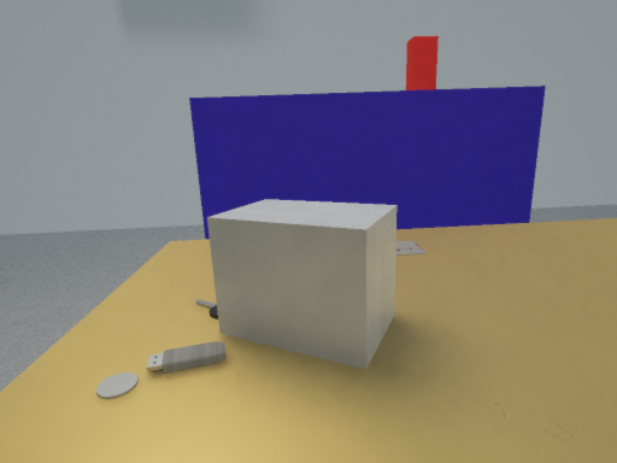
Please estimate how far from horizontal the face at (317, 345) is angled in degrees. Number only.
90
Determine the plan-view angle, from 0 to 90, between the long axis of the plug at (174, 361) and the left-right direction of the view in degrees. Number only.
16
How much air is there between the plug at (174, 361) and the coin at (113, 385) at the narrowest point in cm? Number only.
0.6
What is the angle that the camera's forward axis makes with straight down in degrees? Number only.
75
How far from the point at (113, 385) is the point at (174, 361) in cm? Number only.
3.5
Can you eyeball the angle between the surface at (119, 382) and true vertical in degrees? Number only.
90
